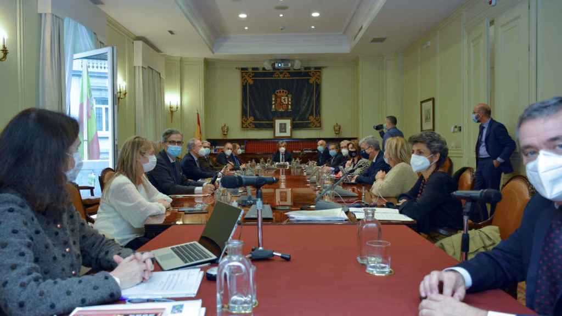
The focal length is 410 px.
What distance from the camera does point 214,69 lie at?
11.0 meters

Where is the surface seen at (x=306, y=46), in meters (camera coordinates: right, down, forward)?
(0.61, -2.64, 9.66)

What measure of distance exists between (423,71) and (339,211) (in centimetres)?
676

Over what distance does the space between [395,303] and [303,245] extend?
62 centimetres

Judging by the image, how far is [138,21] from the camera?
22.6 feet

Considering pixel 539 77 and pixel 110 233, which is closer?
pixel 110 233

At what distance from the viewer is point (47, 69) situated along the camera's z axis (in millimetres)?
4824

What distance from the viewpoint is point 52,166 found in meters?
1.17

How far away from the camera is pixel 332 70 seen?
1107 cm

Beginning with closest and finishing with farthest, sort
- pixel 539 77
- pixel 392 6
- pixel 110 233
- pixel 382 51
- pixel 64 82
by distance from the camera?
pixel 110 233 → pixel 539 77 → pixel 64 82 → pixel 392 6 → pixel 382 51

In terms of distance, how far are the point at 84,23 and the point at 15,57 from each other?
4.46 feet

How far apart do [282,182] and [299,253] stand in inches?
108

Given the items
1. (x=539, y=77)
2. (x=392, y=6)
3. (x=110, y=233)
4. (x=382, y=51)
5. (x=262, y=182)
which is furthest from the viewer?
(x=382, y=51)

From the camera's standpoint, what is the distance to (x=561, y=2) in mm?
4164

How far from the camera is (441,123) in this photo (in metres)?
7.28

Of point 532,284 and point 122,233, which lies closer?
point 532,284

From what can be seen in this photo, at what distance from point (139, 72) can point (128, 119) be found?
0.98 meters

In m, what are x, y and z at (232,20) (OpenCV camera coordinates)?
(-0.98, -2.80, 8.25)

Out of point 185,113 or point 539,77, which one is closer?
point 539,77

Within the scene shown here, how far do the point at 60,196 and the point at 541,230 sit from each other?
1387 millimetres

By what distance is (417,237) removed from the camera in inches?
67.4

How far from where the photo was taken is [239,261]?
922mm

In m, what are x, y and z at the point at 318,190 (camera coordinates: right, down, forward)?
(0.32, 0.27, 3.41)
